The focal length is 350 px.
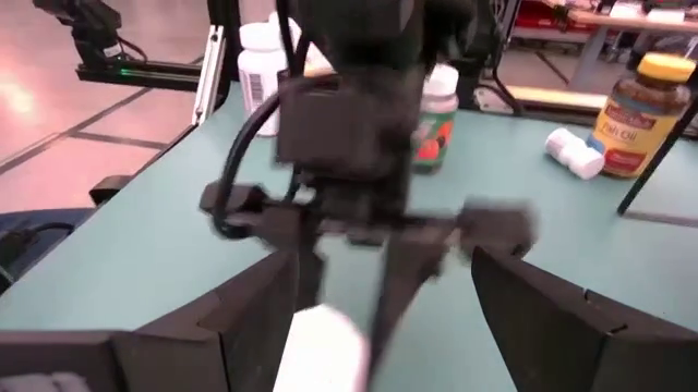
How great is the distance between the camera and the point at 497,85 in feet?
1.784

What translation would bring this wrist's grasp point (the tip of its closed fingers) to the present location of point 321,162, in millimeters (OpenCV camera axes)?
(-22, -33, 36)

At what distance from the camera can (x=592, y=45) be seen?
2.228 m

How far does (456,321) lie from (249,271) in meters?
0.221

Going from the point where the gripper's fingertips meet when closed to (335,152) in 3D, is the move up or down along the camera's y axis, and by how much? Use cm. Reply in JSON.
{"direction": "up", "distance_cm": 3.7}

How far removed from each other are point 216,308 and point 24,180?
2.284 m

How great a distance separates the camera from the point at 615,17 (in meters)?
1.823

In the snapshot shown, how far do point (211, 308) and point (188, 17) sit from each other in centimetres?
475.7

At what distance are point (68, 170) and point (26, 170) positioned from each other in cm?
19.5

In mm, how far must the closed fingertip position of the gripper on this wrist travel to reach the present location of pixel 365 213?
73

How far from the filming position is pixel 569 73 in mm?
3302

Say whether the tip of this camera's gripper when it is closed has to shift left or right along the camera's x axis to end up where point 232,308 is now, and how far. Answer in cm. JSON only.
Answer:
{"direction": "left", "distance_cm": 3.2}

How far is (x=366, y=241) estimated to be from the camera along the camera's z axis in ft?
0.687

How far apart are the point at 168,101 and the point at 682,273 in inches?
110.89

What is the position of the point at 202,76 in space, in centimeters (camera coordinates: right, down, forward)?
(-21.2, -17.6, 50.6)

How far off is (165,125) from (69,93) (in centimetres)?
96.1

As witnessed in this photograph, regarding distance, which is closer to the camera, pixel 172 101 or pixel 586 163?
pixel 586 163

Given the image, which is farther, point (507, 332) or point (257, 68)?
point (257, 68)

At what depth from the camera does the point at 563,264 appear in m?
0.317

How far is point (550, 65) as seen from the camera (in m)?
3.461

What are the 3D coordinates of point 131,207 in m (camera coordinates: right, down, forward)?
(-0.212, 0.008, 0.342)

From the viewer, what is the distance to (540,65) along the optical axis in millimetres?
3444

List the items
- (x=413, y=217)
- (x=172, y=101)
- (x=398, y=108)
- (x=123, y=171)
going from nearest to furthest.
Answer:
(x=398, y=108), (x=413, y=217), (x=123, y=171), (x=172, y=101)

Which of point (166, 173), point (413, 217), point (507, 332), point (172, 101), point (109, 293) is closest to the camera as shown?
point (507, 332)

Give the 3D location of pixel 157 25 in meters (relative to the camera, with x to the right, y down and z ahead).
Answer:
(-2.012, -1.819, 3.671)

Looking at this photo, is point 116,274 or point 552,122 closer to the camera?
point 116,274

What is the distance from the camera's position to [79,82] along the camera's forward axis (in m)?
2.677
